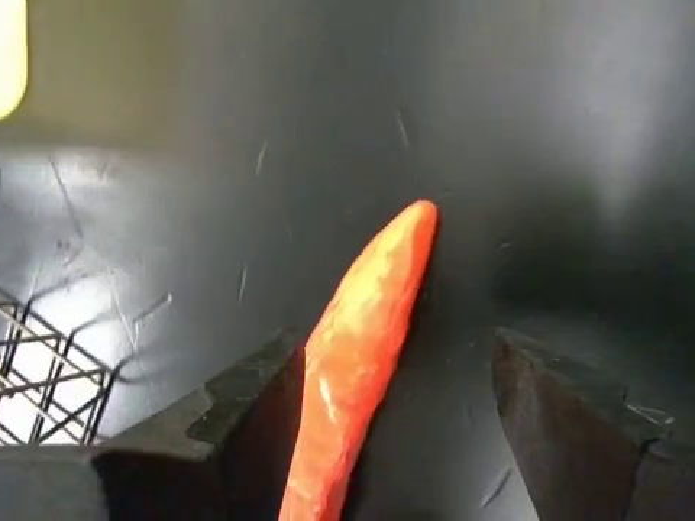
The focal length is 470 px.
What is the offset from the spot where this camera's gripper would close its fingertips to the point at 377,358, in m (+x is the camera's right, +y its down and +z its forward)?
(-0.004, 0.006, 0.018)

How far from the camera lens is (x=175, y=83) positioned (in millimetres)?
157

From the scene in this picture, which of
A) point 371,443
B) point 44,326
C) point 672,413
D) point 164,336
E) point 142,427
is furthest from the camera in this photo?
point 44,326

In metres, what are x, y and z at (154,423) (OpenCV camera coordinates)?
(-0.026, 0.022, 0.064)

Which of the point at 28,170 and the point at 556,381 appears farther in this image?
the point at 28,170

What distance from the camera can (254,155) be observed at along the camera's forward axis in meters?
0.149

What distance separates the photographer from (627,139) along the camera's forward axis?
112 mm

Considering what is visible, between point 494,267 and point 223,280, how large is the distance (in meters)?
0.087

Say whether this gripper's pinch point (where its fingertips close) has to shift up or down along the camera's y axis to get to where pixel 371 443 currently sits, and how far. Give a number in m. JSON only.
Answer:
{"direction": "down", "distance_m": 0.036}

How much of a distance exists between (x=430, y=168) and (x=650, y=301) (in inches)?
2.55

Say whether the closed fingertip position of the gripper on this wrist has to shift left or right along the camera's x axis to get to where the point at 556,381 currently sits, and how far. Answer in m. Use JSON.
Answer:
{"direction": "right", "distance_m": 0.022}

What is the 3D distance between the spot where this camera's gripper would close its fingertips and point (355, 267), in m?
0.031

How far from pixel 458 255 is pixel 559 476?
0.065 metres

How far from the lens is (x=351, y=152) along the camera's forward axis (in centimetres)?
13.7

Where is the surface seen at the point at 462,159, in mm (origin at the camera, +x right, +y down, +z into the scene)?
(31, -27, 126)

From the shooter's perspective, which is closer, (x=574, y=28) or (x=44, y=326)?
(x=574, y=28)

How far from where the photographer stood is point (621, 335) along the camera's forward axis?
11.6 cm

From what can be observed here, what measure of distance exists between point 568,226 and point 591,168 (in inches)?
0.60

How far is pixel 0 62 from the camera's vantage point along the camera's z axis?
0.596ft

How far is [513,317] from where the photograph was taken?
12.5 centimetres

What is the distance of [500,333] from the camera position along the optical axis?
106 mm

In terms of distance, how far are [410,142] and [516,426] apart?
0.078 meters

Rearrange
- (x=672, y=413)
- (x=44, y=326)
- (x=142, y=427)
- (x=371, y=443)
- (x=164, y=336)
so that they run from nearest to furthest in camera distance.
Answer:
(x=142, y=427) < (x=672, y=413) < (x=371, y=443) < (x=164, y=336) < (x=44, y=326)

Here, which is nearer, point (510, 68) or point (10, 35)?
point (510, 68)

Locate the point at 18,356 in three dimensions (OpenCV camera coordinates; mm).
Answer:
(-137, 40, 196)

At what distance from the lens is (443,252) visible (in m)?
0.130

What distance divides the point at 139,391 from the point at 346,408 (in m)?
0.090
